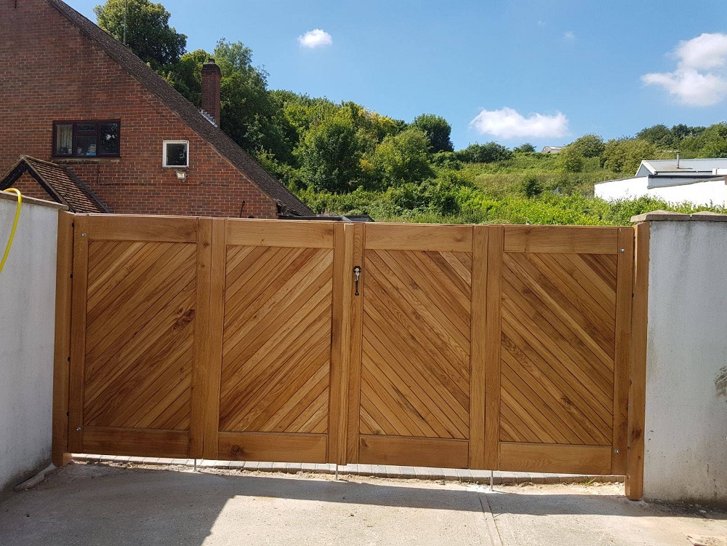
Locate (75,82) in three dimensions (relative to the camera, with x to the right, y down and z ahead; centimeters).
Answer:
(-769, -509, 1532)

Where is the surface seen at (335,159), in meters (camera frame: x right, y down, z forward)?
(-1.83, -7.44, 37.47)

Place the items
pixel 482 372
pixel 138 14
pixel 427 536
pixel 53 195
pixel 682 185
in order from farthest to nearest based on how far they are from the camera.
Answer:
pixel 138 14 > pixel 682 185 > pixel 53 195 > pixel 482 372 > pixel 427 536

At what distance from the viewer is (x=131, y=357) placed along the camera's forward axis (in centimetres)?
471

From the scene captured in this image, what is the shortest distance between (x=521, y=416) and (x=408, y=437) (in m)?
0.91

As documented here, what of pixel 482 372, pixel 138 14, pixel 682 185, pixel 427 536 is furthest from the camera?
pixel 138 14

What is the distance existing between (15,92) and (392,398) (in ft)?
51.7

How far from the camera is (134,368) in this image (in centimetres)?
471

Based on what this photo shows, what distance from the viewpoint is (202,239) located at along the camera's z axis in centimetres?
466

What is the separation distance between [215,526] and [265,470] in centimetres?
118

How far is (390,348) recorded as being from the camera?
4.60 meters

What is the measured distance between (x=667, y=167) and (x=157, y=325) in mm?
47640

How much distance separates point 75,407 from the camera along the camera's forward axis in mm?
4727

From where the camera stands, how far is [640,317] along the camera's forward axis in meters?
4.42

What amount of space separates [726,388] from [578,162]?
52.3 meters

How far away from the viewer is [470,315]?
457 cm

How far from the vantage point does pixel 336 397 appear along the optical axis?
4602mm

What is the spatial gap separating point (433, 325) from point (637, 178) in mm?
34672

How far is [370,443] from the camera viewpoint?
4.57 metres

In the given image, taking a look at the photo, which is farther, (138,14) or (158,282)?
(138,14)

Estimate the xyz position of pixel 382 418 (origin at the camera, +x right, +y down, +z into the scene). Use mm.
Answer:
(154, 1165, 4578)

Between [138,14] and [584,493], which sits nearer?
[584,493]

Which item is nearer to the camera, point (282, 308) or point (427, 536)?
point (427, 536)
